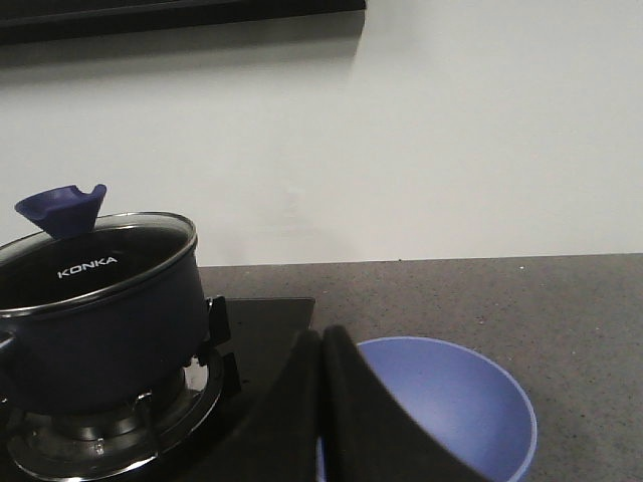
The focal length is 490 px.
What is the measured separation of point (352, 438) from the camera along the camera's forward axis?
0.230ft

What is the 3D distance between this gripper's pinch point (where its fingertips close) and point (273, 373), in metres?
0.356

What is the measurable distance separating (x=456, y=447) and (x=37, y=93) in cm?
61.0

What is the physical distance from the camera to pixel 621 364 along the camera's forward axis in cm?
42.7

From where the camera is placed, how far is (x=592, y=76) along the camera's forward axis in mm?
550

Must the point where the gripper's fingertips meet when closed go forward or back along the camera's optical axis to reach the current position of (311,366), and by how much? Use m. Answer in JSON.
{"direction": "back", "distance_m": 0.025}

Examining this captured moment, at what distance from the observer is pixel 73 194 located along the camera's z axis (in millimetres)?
371

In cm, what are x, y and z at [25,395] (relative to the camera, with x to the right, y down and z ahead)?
(-19.8, 10.9, 32.7)

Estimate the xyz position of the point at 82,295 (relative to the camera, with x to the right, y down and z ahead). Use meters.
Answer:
(-0.149, 0.040, 0.305)

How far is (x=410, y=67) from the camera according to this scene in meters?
0.563

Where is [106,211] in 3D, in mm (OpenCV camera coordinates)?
(-295, -26, 669)

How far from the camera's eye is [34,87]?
609mm

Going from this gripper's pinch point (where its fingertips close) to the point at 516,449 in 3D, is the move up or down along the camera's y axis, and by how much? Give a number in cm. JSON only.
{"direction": "down", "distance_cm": 9.5}

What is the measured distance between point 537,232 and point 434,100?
0.710 feet

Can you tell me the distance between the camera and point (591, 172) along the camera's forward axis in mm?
593

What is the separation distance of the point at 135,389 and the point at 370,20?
17.25 inches

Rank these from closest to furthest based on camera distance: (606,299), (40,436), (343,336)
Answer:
(343,336), (40,436), (606,299)

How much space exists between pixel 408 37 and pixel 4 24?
42.9 cm

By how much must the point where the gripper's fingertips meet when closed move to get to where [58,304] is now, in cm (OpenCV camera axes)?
(-16.2, 1.3, 18.2)

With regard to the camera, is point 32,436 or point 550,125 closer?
point 32,436

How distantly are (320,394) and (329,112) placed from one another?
53.1 cm

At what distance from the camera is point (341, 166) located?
616mm

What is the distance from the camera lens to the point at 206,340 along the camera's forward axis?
0.475 meters

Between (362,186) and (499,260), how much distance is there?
19.5 cm

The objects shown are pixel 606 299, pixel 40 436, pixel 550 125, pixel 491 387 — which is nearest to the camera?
pixel 491 387

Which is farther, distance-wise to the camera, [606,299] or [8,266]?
[606,299]

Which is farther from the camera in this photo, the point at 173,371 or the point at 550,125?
the point at 550,125
